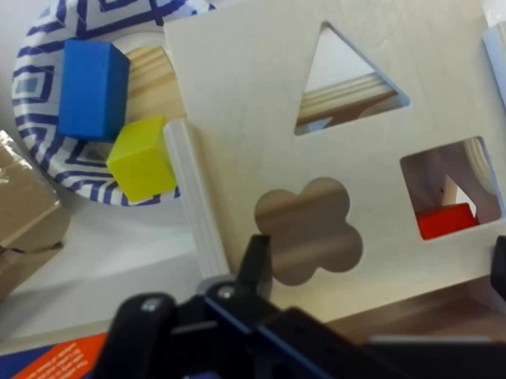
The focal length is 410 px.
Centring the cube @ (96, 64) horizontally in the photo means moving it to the right.
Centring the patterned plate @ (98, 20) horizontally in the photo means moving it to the right.
